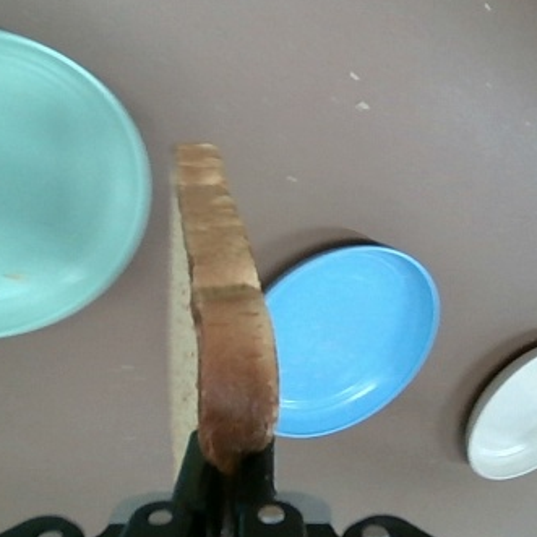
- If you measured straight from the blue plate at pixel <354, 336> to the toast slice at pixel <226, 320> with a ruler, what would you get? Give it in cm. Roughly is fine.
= 45
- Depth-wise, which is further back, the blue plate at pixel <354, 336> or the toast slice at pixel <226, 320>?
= blue plate
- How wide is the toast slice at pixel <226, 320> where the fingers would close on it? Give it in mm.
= 17
